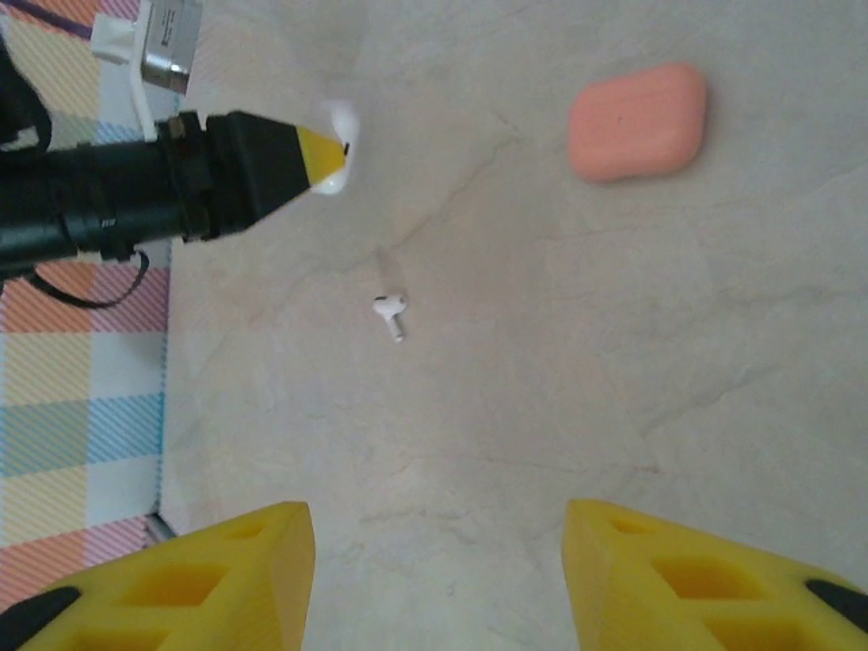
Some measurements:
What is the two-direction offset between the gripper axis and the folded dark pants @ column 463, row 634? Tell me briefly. I don't see any folded dark pants in this image.
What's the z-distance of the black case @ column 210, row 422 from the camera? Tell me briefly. The camera can't see the black case from here.
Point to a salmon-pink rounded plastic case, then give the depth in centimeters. column 638, row 120, 22.5 centimeters
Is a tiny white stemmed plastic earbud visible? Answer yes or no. yes
